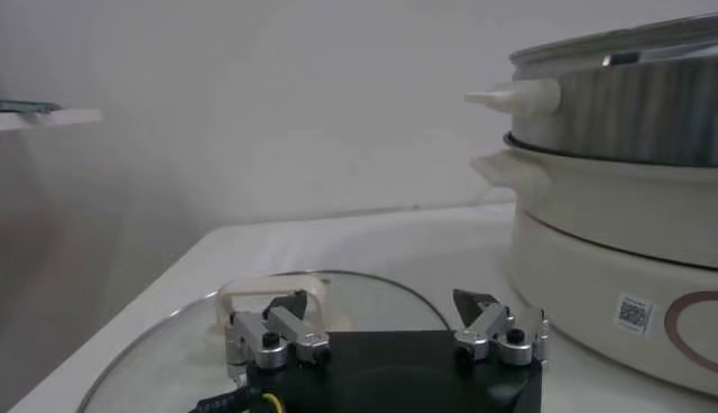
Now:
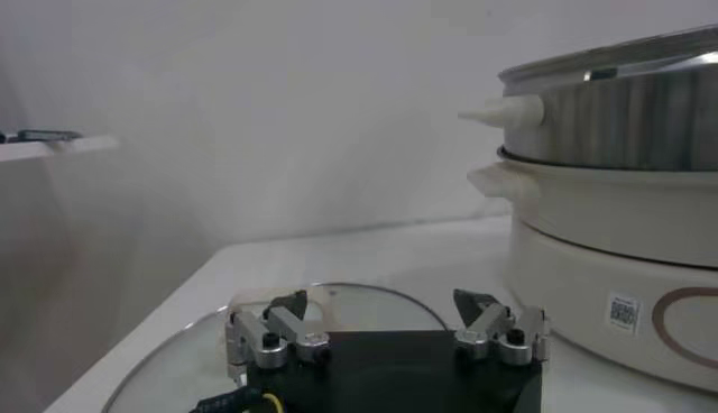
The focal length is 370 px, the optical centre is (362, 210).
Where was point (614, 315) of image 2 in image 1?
[623, 316]
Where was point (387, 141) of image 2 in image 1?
[386, 124]
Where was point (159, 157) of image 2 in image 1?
[147, 133]
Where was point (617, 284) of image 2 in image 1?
[629, 284]
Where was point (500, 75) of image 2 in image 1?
[513, 57]
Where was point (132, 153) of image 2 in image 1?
[118, 128]
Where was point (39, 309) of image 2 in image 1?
[22, 287]
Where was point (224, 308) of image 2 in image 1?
[213, 294]
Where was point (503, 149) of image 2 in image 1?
[510, 136]
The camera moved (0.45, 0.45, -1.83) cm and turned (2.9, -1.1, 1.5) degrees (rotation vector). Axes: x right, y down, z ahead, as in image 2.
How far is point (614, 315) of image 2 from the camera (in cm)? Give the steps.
In image 1: (623, 316)
Lens distortion: small
Corrected for the turn = (623, 316) rotated by (-2.9, 1.1, -1.5) degrees = (641, 331)
Disparity in x = 641 - 614 = 27 px
Pixels from centre = 641 - 362 = 279 px
Depth = (focal length * move right - pixels from centre * move ahead) / disparity = (370 * 0.45 - 279 * (-1.83)) / 27 = (166.5 - (-510.57)) / 27 = 677.07 / 27 = 25.1 cm
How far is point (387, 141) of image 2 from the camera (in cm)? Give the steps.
In image 1: (386, 124)
Lens distortion: small
Corrected for the turn = (386, 124) rotated by (-2.9, 1.1, -1.5) degrees = (391, 143)
Disparity in x = 391 - 387 = 4 px, too small to triangulate
Depth ~ 61.7 cm
